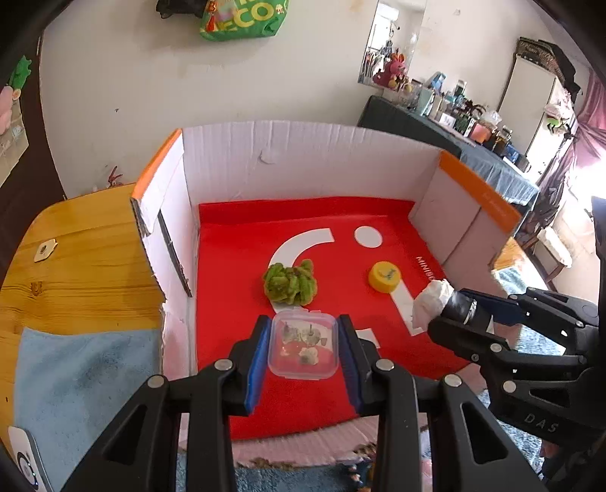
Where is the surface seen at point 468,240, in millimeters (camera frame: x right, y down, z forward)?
(176, -23, 202)

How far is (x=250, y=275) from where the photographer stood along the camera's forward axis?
194mm

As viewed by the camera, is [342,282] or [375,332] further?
[342,282]

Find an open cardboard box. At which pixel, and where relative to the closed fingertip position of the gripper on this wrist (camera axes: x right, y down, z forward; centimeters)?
[264, 159], offset (-3.4, -12.8, 6.2)

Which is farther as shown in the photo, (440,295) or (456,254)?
(456,254)

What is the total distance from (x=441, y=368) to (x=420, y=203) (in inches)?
8.02

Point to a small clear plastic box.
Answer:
(303, 346)

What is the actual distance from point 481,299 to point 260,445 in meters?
0.170

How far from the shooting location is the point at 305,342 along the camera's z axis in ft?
0.358

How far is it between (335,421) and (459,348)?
0.088 meters

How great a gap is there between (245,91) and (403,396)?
1181mm

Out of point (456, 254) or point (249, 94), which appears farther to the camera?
point (249, 94)

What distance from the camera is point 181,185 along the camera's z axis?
0.540ft

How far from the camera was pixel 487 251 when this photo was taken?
178 millimetres

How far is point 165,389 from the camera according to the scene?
60 millimetres

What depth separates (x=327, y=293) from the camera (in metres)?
0.195

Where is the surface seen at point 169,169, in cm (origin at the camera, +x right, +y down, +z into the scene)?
(-8.7, -6.1, 12.4)

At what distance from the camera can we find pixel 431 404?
0.202 feet

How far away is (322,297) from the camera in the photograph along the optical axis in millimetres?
191

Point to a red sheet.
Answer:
[234,272]

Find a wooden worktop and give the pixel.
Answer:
(87, 257)
